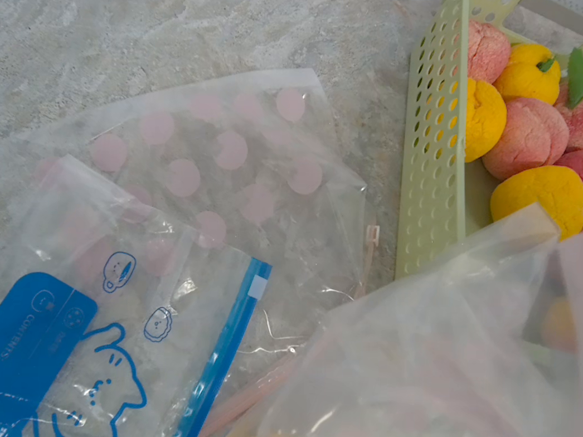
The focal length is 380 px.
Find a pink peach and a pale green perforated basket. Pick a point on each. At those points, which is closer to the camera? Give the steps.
Pink peach: at (533, 141), depth ≈ 31.3 cm
Pale green perforated basket: at (447, 188), depth ≈ 25.4 cm
Comparison: 25.4 < 31.3
Closer: pale green perforated basket
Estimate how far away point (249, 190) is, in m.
0.284
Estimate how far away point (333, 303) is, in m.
0.280
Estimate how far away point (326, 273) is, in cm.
28.5
